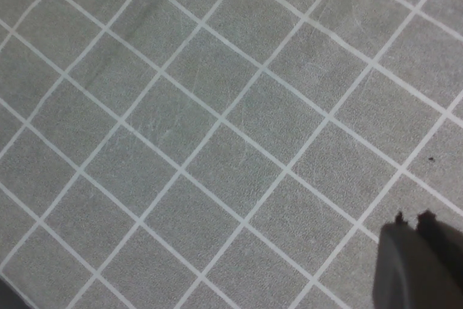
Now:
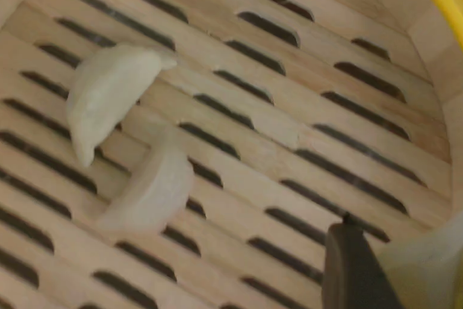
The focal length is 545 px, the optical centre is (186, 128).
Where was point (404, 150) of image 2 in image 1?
out of view
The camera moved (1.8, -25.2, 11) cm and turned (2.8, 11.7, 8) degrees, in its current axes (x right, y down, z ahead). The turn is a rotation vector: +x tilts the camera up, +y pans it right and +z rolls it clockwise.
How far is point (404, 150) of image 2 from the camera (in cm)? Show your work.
In image 1: out of view, so can't triangulate
Depth by eye ≈ 25.0 cm
